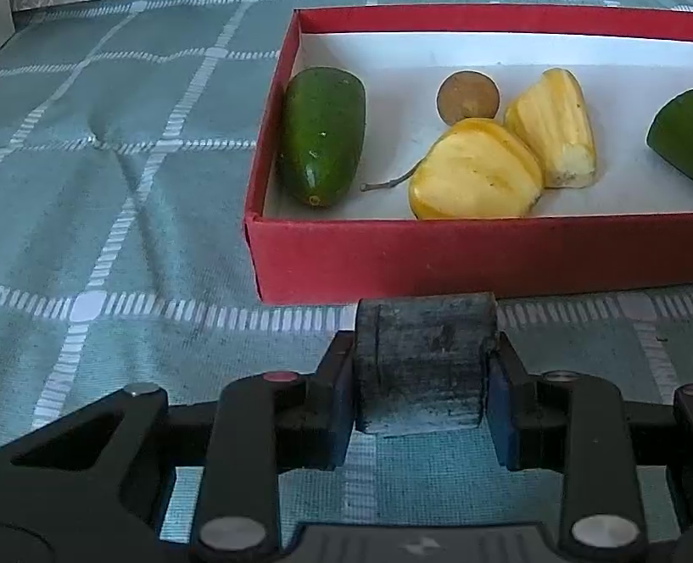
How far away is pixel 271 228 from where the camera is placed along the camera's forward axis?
0.174 meters

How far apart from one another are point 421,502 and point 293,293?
0.075 metres

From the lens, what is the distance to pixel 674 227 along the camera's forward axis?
173 millimetres

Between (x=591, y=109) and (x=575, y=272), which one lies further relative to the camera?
(x=591, y=109)

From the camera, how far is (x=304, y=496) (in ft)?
0.491

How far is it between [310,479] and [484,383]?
5.1cm

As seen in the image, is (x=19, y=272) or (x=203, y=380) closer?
(x=203, y=380)

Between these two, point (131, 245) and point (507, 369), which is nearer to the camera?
point (507, 369)

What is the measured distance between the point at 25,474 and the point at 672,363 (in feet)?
0.565

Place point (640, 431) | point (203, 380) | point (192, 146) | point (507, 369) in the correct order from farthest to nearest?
point (192, 146)
point (203, 380)
point (507, 369)
point (640, 431)

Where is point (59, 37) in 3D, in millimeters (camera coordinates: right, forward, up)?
(-213, 402, 167)

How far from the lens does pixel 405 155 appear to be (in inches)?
10.20

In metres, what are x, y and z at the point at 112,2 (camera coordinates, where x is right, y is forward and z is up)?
(-0.193, 0.446, 0.214)

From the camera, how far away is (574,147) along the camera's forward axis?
0.220m

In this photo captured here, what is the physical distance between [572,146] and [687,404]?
0.153 meters

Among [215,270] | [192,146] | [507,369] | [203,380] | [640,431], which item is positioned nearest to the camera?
[640,431]

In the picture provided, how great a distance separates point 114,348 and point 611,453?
6.02 inches

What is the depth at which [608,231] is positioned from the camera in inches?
6.84

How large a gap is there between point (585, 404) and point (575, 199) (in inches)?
6.23

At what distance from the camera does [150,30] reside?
393 millimetres

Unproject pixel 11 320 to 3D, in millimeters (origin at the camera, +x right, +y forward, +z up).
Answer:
(-115, 196, -17)

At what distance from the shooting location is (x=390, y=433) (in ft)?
0.480

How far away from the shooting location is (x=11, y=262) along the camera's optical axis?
0.218m
